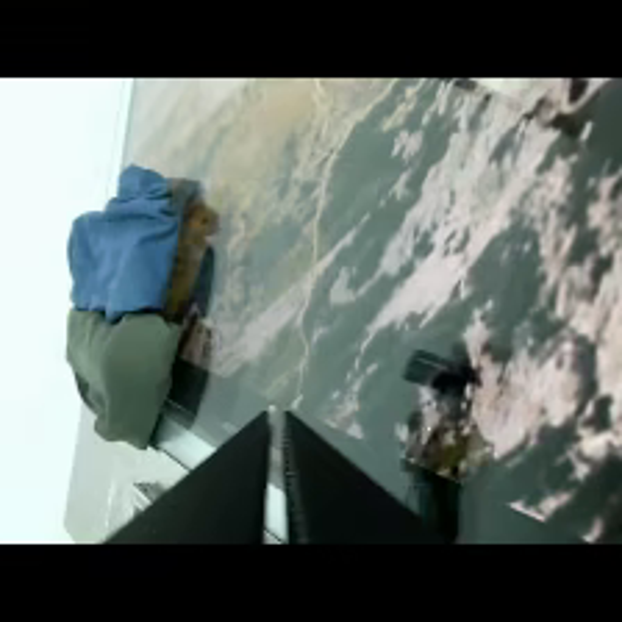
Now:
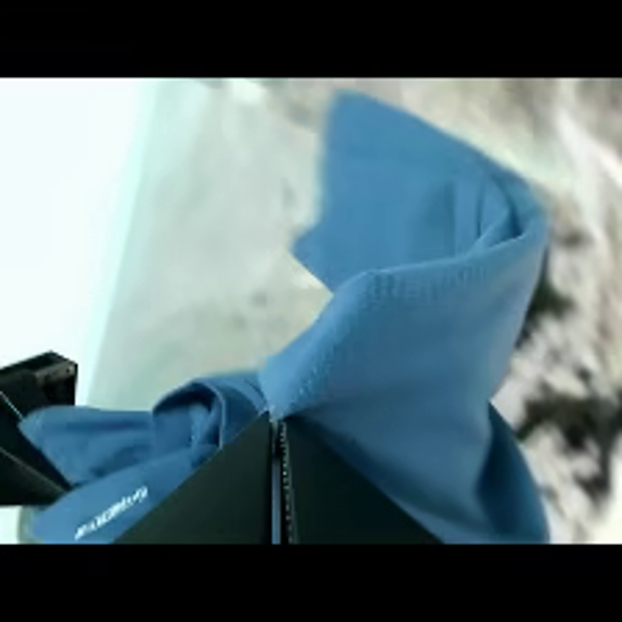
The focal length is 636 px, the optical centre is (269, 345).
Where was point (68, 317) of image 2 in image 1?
[82, 146]
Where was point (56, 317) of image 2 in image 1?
[72, 147]
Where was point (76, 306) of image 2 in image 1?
[89, 135]
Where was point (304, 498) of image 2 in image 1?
on the gripper
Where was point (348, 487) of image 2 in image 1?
on the gripper
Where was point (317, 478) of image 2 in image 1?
on the gripper
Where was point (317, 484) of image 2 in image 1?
on the gripper
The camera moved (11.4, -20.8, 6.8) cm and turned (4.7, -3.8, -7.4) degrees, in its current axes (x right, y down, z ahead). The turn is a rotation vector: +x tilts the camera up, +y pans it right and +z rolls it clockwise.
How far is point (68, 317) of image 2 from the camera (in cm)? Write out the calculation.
In image 1: (82, 146)
Lens distortion: small
Corrected for the turn = (82, 146) rotated by (-4.7, 3.8, 7.4) degrees = (153, 186)
Shift in y = 186 - 317 = -131 px
Pixels from centre = 186 - 345 = -159 px
Depth = (focal length · move down - pixels from centre · move ahead) / shift = (636 · (-20.8) - (-159) · 6.8) / (-131) = (-13228.8 - (-1081.2)) / (-131) = -12147.6 / (-131) = 92.7 cm
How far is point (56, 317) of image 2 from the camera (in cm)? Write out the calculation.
In image 1: (72, 147)
Lens distortion: small
Corrected for the turn = (72, 147) rotated by (-4.7, 3.8, 7.4) degrees = (144, 186)
Shift in y = 186 - 317 = -131 px
Pixels from centre = 186 - 345 = -159 px
Depth = (focal length · move down - pixels from centre · move ahead) / shift = (636 · (-20.8) - (-159) · 6.8) / (-131) = (-13228.8 - (-1081.2)) / (-131) = -12147.6 / (-131) = 92.7 cm
